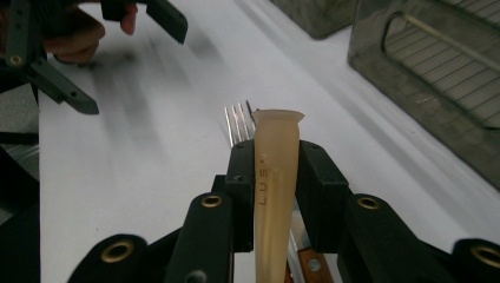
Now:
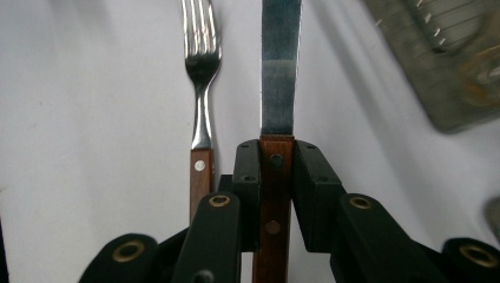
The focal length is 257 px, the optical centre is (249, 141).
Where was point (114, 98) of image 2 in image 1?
[170, 211]
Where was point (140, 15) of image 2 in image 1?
[189, 132]
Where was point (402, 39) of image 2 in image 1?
[440, 122]
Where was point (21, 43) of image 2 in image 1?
[81, 169]
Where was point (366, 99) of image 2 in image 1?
[423, 180]
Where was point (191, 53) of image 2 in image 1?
hidden
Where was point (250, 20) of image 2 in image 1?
hidden
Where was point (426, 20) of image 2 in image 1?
[462, 104]
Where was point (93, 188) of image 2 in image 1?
out of view
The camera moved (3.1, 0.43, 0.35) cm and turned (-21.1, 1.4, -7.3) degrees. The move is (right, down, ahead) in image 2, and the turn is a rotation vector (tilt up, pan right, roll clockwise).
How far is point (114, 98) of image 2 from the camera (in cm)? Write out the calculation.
Same point in image 1: (170, 211)
Lens distortion: small
Corrected for the turn = (170, 211) rotated by (21.1, -1.4, 7.3) degrees = (163, 104)
Disparity in x = 163 - 114 = 49 px
Pixels from centre = 163 - 249 = -86 px
Depth = (focal length * move right - pixels from centre * move ahead) / disparity = (257 * 3.1 - (-86) * 0.35) / 49 = (796.7 - (-30.1)) / 49 = 826.8 / 49 = 16.9 cm
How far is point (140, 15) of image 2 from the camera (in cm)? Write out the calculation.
Same point in image 1: (189, 132)
Lens distortion: small
Corrected for the turn = (189, 132) rotated by (21.1, -1.4, 7.3) degrees = (185, 22)
Disparity in x = 185 - 140 = 45 px
Pixels from centre = 185 - 249 = -64 px
Depth = (focal length * move right - pixels from centre * move ahead) / disparity = (257 * 3.1 - (-64) * 0.35) / 45 = (796.7 - (-22.4)) / 45 = 819.1 / 45 = 18.2 cm
